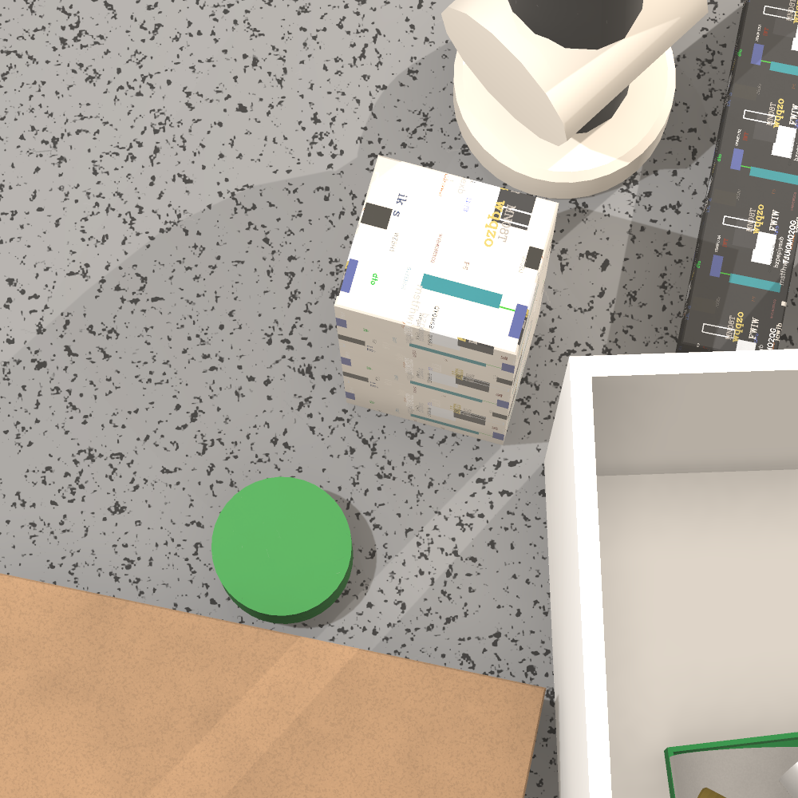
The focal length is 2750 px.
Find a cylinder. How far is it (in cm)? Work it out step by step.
Pixel: (282, 550)
Endpoints: (250, 484), (316, 615)
Span in the image = √((316 - 250)² + (615 - 484)²) = 147 px
True span ≈ 6.6 cm
Depth = focal length · true span / span in the image = 2750 · 6.6 / 147 = 123.5 cm
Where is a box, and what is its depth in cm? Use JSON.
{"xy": [442, 298], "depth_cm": 109.3}
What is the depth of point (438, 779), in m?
1.195
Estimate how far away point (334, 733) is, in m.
1.199
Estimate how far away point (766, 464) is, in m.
1.252
